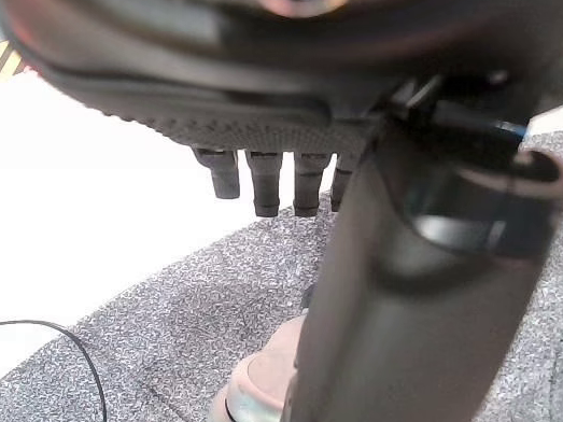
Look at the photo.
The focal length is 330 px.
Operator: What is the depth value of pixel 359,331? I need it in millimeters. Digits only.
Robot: 62
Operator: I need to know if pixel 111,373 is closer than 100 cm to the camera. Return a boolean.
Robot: true
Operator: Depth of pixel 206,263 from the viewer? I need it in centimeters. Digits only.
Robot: 50.6
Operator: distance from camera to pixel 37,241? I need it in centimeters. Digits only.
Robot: 52.9
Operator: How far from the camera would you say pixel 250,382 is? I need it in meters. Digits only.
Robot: 0.164
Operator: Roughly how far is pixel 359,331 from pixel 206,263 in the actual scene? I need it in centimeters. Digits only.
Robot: 46.8
